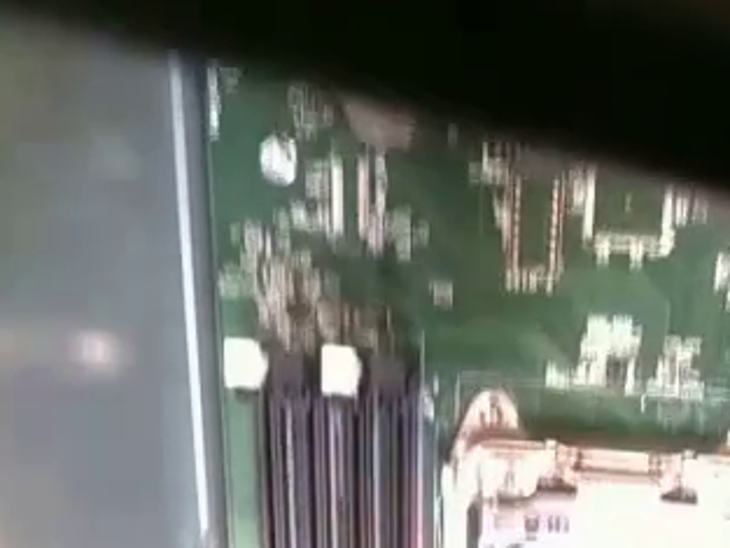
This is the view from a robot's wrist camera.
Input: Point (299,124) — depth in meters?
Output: 0.194 metres.
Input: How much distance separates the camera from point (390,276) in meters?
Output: 0.195 metres.
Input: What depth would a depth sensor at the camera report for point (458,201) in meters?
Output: 0.189 metres.
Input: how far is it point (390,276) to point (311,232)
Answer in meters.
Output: 0.019 metres.
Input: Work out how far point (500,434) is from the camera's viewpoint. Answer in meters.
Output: 0.195 metres.
